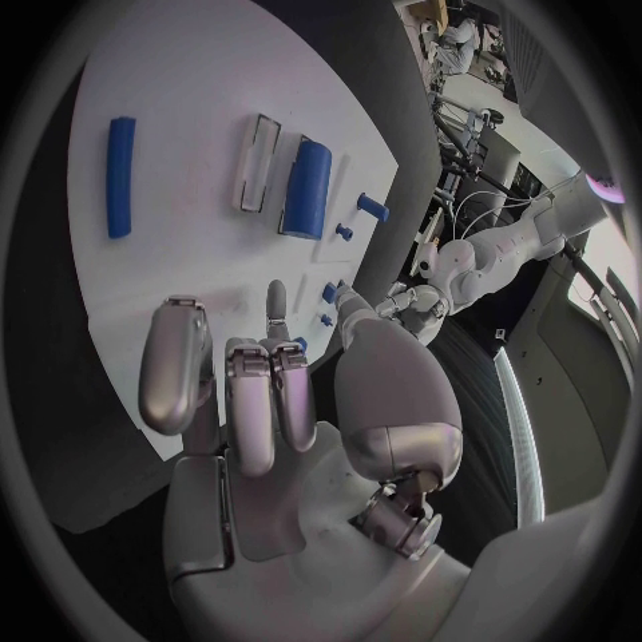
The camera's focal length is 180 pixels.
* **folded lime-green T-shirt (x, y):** not in the image
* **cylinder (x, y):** x=309, y=187
